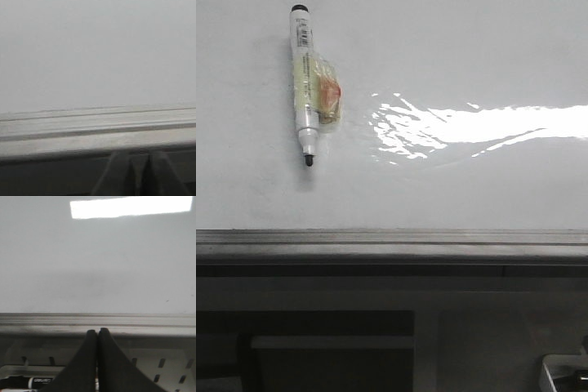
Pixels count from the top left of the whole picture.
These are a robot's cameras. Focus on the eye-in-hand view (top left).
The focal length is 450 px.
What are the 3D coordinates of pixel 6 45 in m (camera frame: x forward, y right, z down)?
(0.196, -0.039, -0.023)

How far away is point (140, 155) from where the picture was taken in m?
0.196

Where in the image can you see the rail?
(122, 128)

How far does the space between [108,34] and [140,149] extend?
53 mm

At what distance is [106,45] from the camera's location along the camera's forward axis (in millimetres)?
202

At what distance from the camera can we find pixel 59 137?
192 millimetres

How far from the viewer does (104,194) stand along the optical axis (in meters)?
0.091

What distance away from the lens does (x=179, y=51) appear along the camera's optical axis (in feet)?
0.678

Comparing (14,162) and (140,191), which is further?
(14,162)

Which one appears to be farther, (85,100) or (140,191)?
(85,100)

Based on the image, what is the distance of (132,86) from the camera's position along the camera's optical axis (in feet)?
0.665

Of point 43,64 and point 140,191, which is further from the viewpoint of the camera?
point 43,64

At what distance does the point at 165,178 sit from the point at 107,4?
0.398 feet

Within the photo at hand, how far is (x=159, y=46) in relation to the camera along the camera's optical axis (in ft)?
0.674

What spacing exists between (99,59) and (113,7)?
0.025 meters

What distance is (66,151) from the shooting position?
0.192 m

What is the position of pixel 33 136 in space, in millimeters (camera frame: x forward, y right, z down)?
(190, -26, 16)

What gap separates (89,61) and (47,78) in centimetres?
2.0
